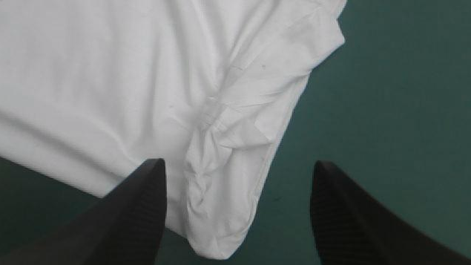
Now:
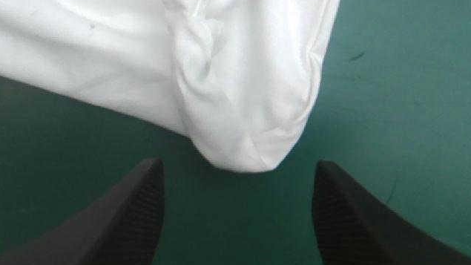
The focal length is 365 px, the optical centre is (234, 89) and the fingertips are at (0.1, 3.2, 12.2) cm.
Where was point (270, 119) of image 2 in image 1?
[227, 230]
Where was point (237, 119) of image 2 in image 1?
[211, 228]
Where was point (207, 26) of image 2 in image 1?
[204, 180]
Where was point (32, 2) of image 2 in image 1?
[113, 155]
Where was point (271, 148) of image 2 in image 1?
[226, 246]
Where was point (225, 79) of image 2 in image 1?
[207, 206]
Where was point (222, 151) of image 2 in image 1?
[201, 245]
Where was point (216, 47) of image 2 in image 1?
[206, 189]
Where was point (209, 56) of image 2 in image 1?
[202, 194]
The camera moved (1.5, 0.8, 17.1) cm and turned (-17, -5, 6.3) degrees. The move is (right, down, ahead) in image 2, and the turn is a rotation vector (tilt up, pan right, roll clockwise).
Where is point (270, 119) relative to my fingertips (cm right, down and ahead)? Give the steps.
In image 1: (227, 230)
Lens distortion: small
Corrected for the turn = (227, 230) rotated by (17, 5, -6.3) degrees = (267, 114)
Disparity in y = 114 - 119 = -5 px, too small to triangulate
Depth ≈ 16.7 cm
Right of the camera = (x - centre x) * depth / focal length = (270 - 234) * 16.7 / 365 = 1.6 cm
Down from the camera = (y - centre y) * depth / focal length = (119 - 89) * 16.7 / 365 = 1.4 cm
Offset = (right, down, depth) - fingertips = (1.6, 1.4, 16.7) - (0.1, 3.2, 12.2) = (1.5, -1.8, 4.5) cm
Is that point where the fingertips would close? no
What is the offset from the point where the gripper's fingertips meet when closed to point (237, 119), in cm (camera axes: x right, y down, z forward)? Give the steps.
In image 1: (211, 228)
Lens distortion: small
Corrected for the turn = (211, 228) rotated by (17, 5, -6.3) degrees = (252, 114)
Disparity in x = 252 - 237 = 15 px
Pixels from centre = 252 - 234 = 18 px
Depth = (focal length * move right - pixels from centre * move ahead) / disparity = (365 * 1.5 - 18 * 17.1) / 15 = (547.5 - 307.8) / 15 = 239.7 / 15 = 16.0 cm
Right of the camera = (x - centre x) * depth / focal length = (237 - 234) * 16.0 / 365 = 0.1 cm
Down from the camera = (y - centre y) * depth / focal length = (119 - 89) * 16.0 / 365 = 1.3 cm
Offset = (right, down, depth) - fingertips = (0.1, 1.3, 16.0) - (0.1, 3.2, 12.2) = (0.0, -1.9, 3.8) cm
Is that point where the fingertips would close? no
